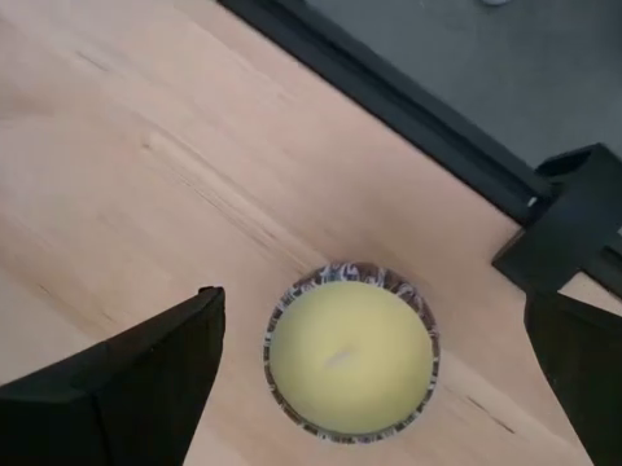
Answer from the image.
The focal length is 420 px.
> Camera-to-surface at x=284, y=69 range? (in inches) Round it. Leave out the unit.
7
> Camera-to-yellow candle near x=350, y=359 range? (in inches) Round it. Leave out the unit.
6
> Camera-to-surface at x=502, y=408 range? (in inches) Round it. Leave out the unit.
7
